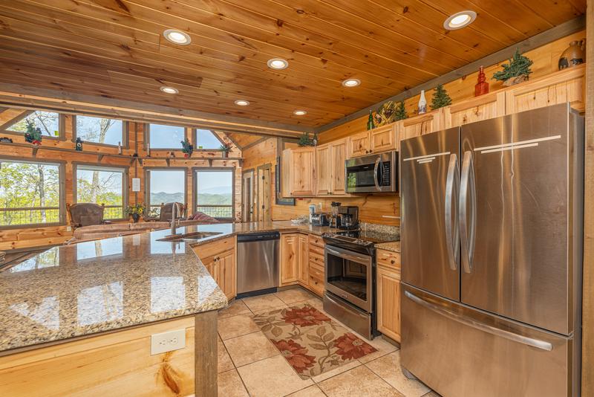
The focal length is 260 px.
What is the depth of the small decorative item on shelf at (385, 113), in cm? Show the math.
Endpoints: (394, 101), (375, 126)
True span ~ 36.6 cm
Span in pixels = sqrt((394 - 375)**2 + (126 - 101)**2) = 31 px
Distance from the camera = focal length * true span / span in pixels = 260 * 36.6 / 31 = 307.0 cm
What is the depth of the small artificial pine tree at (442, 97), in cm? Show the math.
Endpoints: (440, 84), (440, 108)
True span ~ 21.9 cm
Span in pixels = 108 - 84 = 24 px
Distance from the camera = focal length * true span / span in pixels = 260 * 21.9 / 24 = 237.2 cm
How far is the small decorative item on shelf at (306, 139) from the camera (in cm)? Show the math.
Endpoints: (297, 139), (316, 139)
True span ~ 32.6 cm
Span in pixels = 316 - 297 = 19 px
Distance from the camera = focal length * true span / span in pixels = 260 * 32.6 / 19 = 446.1 cm
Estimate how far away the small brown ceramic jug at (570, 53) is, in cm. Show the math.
Endpoints: (584, 39), (559, 69)
True span ~ 26.4 cm
Span in pixels = sqrt((584 - 559)**2 + (69 - 39)**2) = 39 px
Distance from the camera = focal length * true span / span in pixels = 260 * 26.4 / 39 = 176.0 cm
